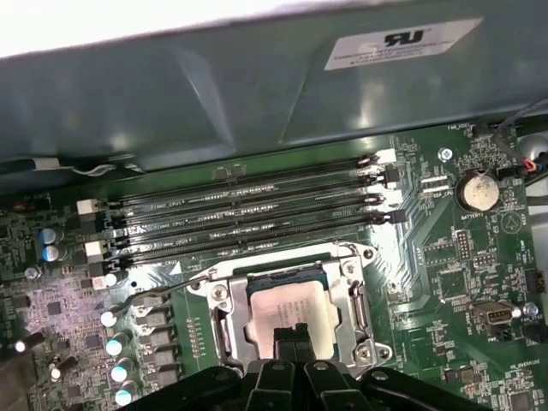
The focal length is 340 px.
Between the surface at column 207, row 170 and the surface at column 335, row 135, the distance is 6.8 cm.
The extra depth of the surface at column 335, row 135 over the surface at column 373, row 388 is 7.1 cm.
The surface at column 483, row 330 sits 18.9 cm from the camera.
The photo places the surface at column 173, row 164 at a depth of 17.7 cm.
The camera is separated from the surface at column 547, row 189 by 20.9 cm.
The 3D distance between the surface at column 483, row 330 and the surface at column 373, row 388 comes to 12.6 cm.
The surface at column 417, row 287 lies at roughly 18.7 cm from the camera.
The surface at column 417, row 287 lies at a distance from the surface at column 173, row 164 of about 14.8 cm.
